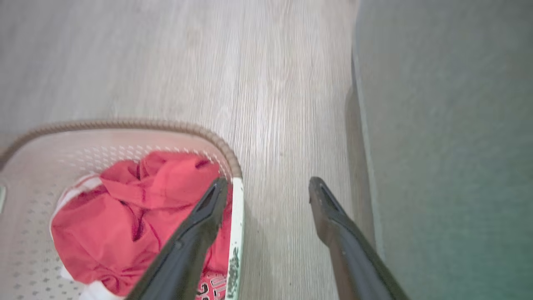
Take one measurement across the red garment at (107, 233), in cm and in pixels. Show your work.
Actual size ≈ 20.1 cm
Opposite edges: (73, 278), (170, 152)
Size in pixels = √((170 − 73)² + (278 − 152)²) = 159 px
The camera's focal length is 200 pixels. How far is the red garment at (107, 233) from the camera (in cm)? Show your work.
Depth = focal length × actual size / size in pixels = 200 × 20.1 / 159 = 25.3 cm
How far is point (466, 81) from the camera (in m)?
0.109
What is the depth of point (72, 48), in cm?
47.6
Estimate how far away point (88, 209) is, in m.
0.273
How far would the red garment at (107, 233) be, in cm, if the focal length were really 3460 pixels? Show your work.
Depth = focal length × actual size / size in pixels = 3460 × 20.1 / 159 = 437.4 cm
